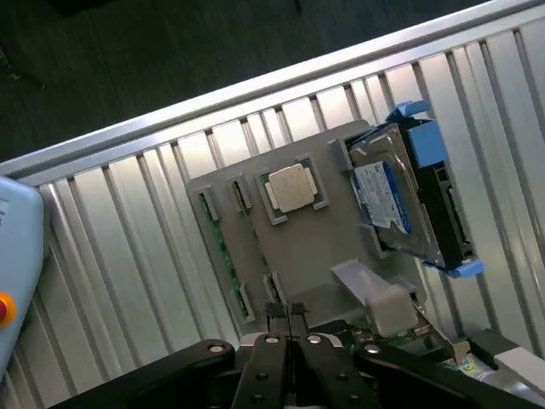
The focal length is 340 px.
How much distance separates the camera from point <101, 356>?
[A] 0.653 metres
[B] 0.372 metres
B
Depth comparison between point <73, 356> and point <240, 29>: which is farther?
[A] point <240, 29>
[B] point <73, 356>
A
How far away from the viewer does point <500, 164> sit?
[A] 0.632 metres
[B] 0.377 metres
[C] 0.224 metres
B
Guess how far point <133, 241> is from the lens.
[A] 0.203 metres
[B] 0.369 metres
B
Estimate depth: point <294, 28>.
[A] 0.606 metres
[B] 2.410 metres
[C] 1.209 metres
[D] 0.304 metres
C
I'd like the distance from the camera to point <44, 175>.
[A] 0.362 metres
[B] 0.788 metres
A
